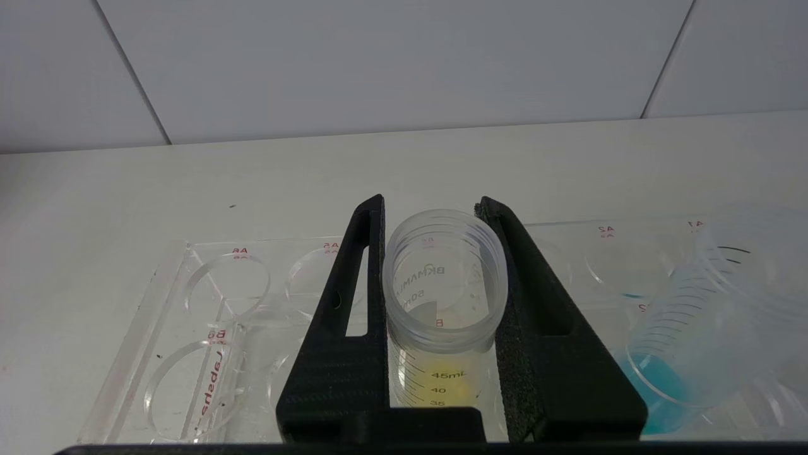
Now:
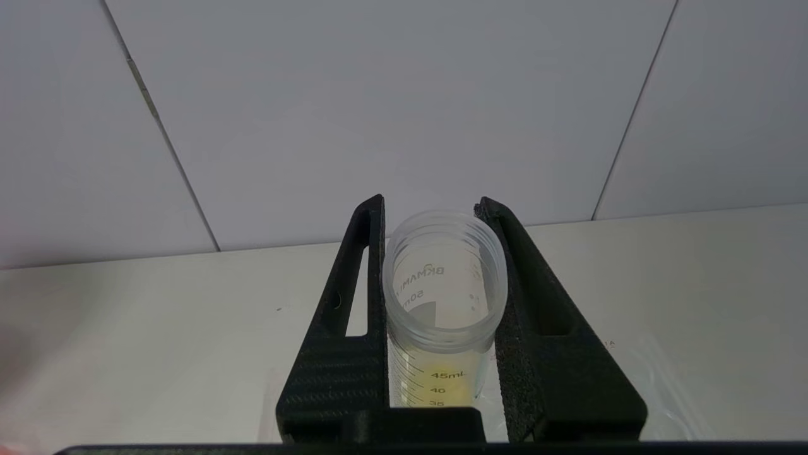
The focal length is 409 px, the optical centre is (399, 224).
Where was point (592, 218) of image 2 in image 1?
[642, 116]
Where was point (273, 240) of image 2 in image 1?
[232, 129]
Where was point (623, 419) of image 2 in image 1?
on the gripper
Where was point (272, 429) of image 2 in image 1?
[200, 345]
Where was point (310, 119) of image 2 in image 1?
out of view
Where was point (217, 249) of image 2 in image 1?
[167, 142]
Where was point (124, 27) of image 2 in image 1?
out of view
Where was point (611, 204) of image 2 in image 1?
[669, 92]
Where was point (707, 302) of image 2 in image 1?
[805, 208]
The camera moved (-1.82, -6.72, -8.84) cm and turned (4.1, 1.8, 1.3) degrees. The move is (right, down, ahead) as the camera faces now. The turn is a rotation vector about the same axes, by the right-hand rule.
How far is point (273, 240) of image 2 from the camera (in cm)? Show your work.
In image 1: (232, 129)
Lens distortion: small
Without the rotation = (232, 129) rotated by (-4.1, -1.8, -1.3) degrees = (217, 162)
Disparity in y = 162 - 240 = -78 px
Pixels from centre = 162 - 224 = -62 px
Depth = (focal length * move down - pixels from centre * move ahead) / disparity = (409 * (-6.72) - (-62) * (-8.84)) / (-78) = (-2748.48 - 548.08) / (-78) = -3296.56 / (-78) = 42.3 cm
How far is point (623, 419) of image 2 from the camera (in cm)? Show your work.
In image 1: it moves with the camera, so can't triangulate
Depth by eye: about 6.2 cm
